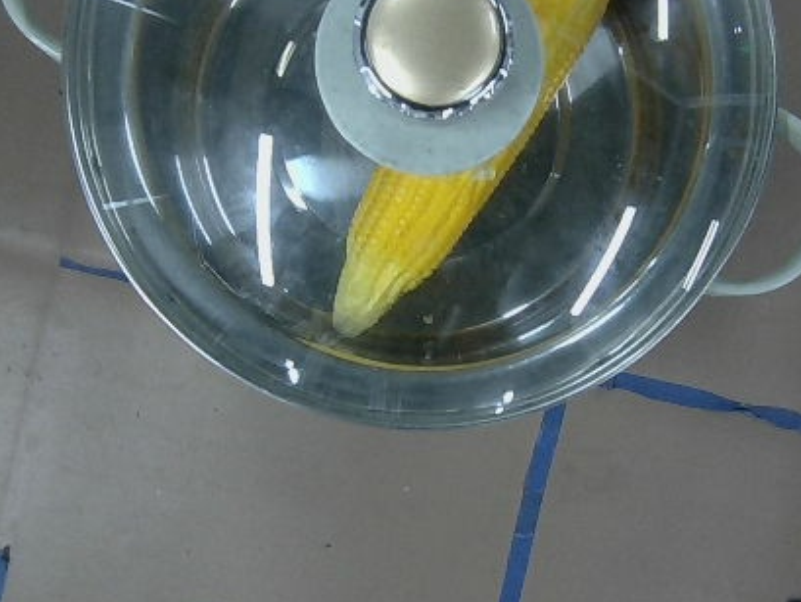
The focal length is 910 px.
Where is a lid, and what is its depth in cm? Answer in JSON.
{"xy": [388, 50], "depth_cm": 24.9}
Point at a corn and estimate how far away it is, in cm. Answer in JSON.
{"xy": [412, 218], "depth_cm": 33.9}
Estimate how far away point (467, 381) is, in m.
0.319
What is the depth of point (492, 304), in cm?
40.2
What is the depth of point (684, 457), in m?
0.449
